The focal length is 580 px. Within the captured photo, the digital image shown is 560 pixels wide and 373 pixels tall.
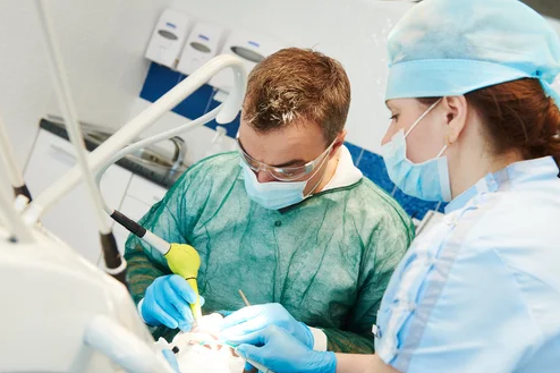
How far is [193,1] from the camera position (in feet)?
12.7

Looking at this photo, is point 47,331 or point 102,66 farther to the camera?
point 102,66

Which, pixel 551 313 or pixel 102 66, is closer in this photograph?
pixel 551 313

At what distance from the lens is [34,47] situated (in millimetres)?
3300

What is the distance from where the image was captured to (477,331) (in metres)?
0.83

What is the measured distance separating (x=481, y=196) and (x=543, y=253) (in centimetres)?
15

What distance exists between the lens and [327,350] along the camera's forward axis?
1.37 metres

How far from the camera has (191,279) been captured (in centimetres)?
134

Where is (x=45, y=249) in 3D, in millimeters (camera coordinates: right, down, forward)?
(-211, 57, 528)

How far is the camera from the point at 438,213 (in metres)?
3.19

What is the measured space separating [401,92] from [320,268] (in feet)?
1.71

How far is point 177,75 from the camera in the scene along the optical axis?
3.95 meters

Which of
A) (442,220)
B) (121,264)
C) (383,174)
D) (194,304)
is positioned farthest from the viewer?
(383,174)

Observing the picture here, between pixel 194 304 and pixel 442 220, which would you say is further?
pixel 194 304

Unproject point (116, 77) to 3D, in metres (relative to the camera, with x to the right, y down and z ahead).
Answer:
(-1.07, -0.71, 3.83)

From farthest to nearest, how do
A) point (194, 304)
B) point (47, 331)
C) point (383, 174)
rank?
1. point (383, 174)
2. point (194, 304)
3. point (47, 331)

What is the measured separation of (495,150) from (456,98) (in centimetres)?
13

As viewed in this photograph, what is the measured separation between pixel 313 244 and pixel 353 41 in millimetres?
2148

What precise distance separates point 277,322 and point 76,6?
273 cm

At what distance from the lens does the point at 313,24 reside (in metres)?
3.52

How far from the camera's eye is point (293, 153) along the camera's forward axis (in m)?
1.45

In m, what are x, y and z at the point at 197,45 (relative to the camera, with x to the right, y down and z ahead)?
(-0.51, -0.88, 3.65)

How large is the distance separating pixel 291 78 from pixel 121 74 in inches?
105
